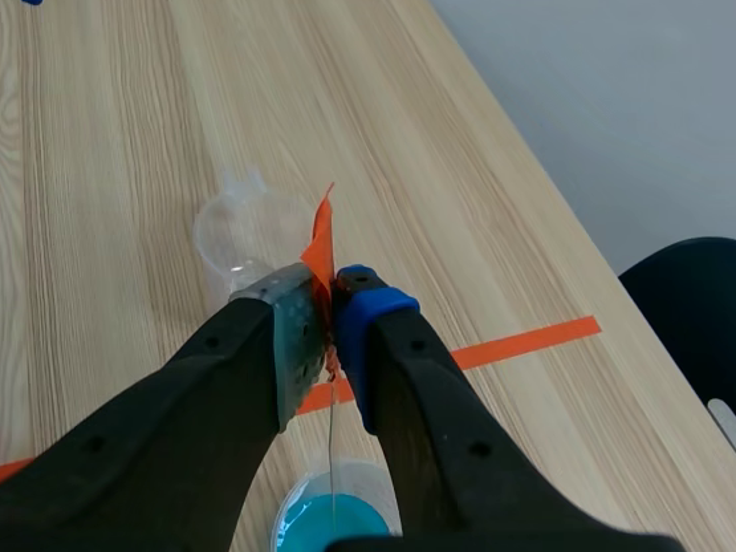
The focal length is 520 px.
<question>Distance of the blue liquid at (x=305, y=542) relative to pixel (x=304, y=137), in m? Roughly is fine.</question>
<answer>0.41 m or so.</answer>
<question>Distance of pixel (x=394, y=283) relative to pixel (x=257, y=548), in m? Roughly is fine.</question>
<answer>0.25 m or so.</answer>
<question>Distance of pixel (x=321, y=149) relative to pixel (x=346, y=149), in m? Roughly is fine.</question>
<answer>0.03 m or so.</answer>
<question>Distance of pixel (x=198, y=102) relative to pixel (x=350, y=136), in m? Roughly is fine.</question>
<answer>0.17 m or so.</answer>
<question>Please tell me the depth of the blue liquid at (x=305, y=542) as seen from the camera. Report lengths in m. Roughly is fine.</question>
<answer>The depth is 0.35 m.</answer>
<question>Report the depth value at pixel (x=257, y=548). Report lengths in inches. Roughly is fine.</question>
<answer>About 14 in from the camera.</answer>
